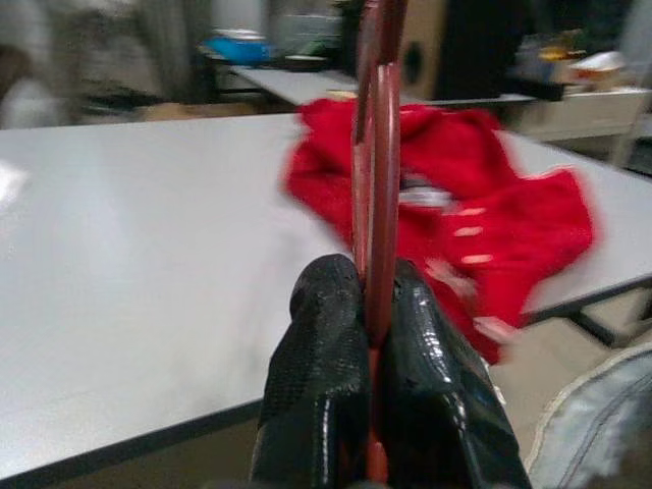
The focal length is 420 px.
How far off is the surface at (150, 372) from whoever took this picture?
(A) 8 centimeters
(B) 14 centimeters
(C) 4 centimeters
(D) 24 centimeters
(D)
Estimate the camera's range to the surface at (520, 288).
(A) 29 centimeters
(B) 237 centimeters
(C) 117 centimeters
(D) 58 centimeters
(A)
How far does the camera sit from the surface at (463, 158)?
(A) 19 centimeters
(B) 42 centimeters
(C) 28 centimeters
(B)
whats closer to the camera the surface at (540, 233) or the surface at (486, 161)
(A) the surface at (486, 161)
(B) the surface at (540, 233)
(B)
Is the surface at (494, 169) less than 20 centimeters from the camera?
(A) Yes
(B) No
(B)
